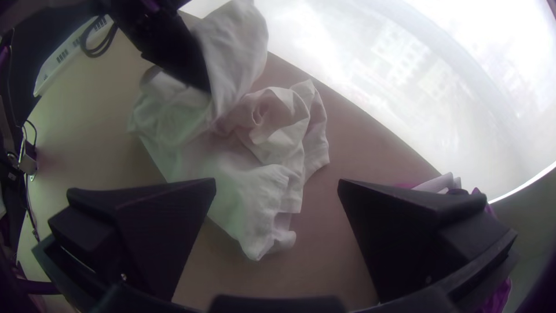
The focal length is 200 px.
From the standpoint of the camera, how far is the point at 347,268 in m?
0.24

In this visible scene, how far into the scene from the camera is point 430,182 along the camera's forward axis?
254mm

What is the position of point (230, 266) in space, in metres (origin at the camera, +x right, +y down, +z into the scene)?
(-0.067, 0.187, 0.226)

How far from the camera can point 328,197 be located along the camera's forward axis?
294 millimetres

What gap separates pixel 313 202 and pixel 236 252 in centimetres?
13.7

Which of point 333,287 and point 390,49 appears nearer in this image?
point 333,287

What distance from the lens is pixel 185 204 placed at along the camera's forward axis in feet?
0.24

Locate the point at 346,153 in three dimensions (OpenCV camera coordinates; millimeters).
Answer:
(118, 37, 335)

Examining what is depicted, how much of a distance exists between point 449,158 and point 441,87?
205 millimetres

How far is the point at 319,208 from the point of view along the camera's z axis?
0.28 m

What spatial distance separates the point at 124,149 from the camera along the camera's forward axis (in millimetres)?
281

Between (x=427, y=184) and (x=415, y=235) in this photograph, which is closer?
(x=415, y=235)

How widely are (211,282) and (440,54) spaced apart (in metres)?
0.60

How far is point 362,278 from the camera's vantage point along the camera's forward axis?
0.23 meters

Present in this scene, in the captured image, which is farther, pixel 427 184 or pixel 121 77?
pixel 121 77

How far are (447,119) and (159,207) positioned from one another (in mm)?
591

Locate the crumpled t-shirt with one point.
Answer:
(231,174)

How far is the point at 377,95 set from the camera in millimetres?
465
